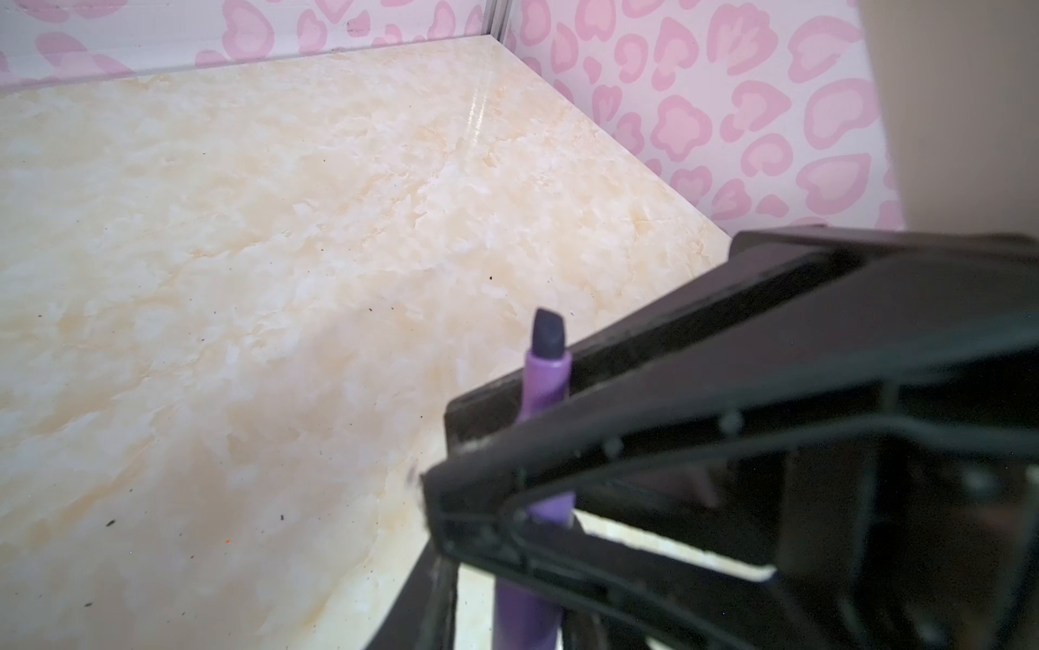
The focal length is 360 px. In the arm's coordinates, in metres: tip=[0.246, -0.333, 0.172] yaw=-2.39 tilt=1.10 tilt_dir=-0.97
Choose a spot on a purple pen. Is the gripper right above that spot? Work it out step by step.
Purple pen: pixel (550, 355)
Going straight down, the gripper lands at: (502, 535)
Offset right in the picture ≈ -0.005 m (as if seen from straight overhead; perspective puts the point's pixel right of the landing spot)
Offset up in the picture ≈ 0.021 m
Picture right, in the arm's axes = (cos(yaw), sin(yaw)) = (cos(-2.39), sin(-2.39)) = (-0.731, -0.683)
Picture up, in the arm's axes = (-sin(yaw), cos(yaw)) = (0.683, -0.731)
Move = offset right × picture right + offset up × picture up = -0.005 × (-0.731, -0.683) + 0.021 × (0.683, -0.731) = (0.018, -0.012) m
New position = tip + move = (0.246, -0.333) + (0.018, -0.012) = (0.264, -0.345) m
Distance to move = √(0.018² + (-0.012)²) = 0.022 m
Lined up (within 0.02 m)? 0.022 ≥ 0.02, so no
